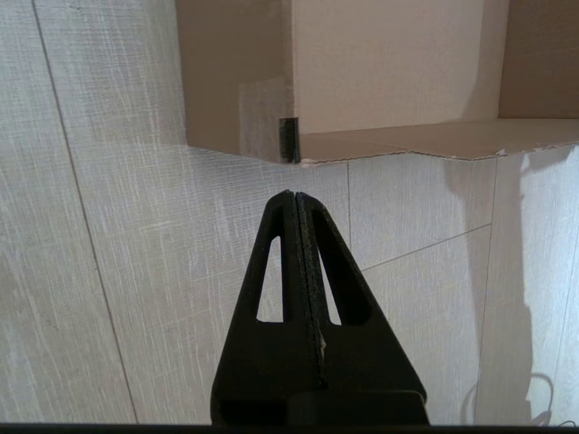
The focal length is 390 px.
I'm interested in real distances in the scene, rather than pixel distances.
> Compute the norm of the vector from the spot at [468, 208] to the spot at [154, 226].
28.3 cm
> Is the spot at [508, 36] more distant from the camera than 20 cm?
yes
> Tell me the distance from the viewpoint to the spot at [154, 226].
24.5 cm
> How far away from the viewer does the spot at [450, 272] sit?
38.6 cm
